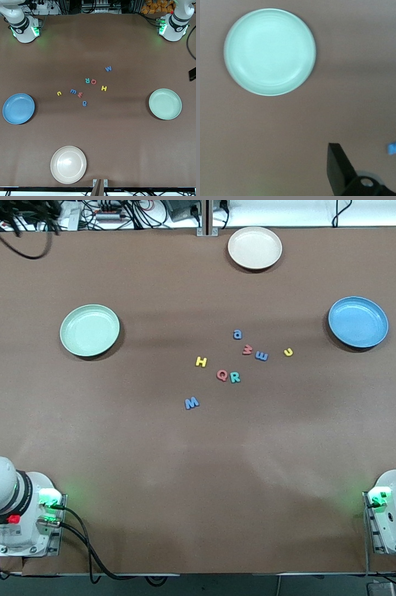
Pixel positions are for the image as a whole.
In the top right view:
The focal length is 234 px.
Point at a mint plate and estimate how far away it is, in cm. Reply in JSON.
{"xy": [269, 51], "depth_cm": 53.9}
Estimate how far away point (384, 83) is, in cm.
56.9
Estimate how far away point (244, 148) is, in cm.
61.5
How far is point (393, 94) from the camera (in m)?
0.576
